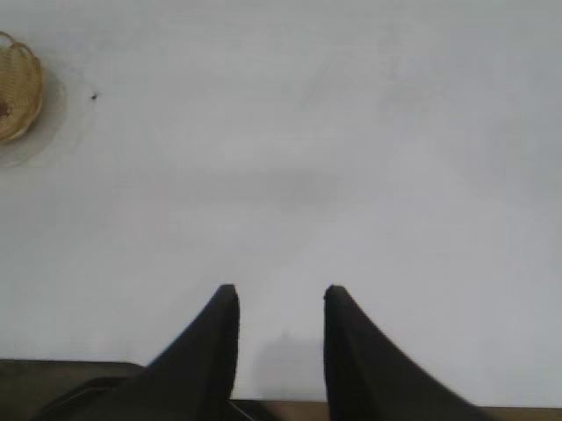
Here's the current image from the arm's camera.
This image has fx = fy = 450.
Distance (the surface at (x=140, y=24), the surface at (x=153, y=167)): 136 mm
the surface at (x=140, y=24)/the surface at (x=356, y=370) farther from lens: the surface at (x=140, y=24)
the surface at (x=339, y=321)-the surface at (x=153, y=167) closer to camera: the surface at (x=339, y=321)
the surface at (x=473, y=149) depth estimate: 342 mm
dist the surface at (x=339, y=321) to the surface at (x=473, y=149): 284 mm
